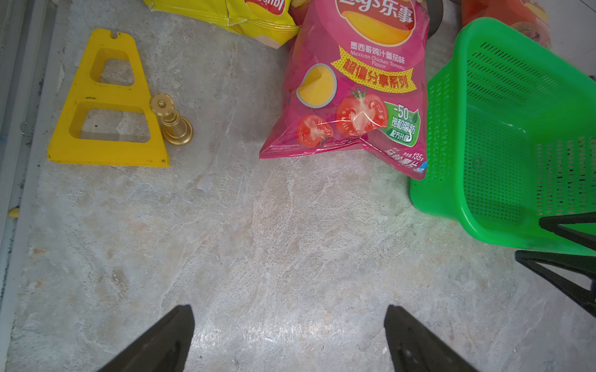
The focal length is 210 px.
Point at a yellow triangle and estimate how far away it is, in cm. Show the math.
Position in the image: (90, 95)
Edge pixels: (108, 164), (113, 36)
Span in pixels = √((113 − 108)² + (164 − 36)²) = 128 px
Actual span ≈ 12.3 cm
Distance = focal length × actual span / span in pixels = 210 × 12.3 / 128 = 20.2 cm
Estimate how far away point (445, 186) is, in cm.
24.1
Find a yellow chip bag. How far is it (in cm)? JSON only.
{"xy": [261, 19], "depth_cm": 21.6}
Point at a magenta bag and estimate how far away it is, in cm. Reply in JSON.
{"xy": [354, 83], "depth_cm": 20.4}
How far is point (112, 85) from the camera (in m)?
0.207
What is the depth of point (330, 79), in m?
0.200
